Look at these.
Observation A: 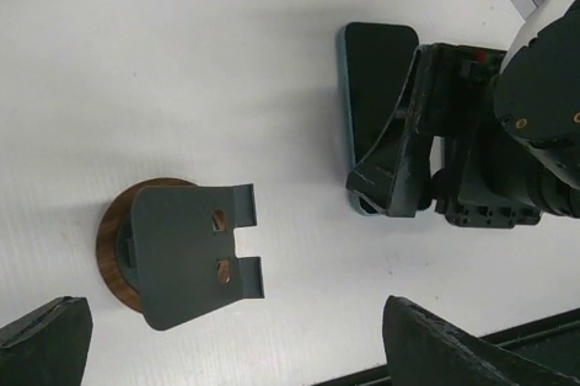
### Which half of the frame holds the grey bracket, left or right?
Left.

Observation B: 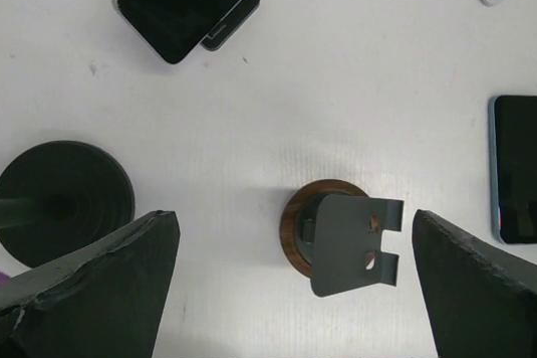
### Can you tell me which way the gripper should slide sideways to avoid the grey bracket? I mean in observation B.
Left.

